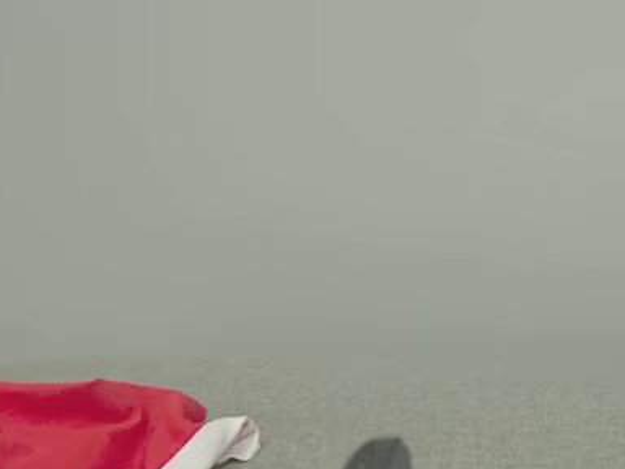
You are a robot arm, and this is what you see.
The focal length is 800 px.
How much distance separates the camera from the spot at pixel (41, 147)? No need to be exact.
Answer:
Around 85 cm.
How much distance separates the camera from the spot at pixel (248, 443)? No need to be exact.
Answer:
Around 38 cm.
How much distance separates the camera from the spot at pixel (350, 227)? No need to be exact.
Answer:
Around 80 cm.
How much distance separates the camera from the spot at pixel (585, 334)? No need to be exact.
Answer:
Around 77 cm.
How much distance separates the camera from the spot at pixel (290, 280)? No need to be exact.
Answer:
Around 83 cm.
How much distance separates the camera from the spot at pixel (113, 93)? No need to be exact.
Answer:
Around 82 cm.
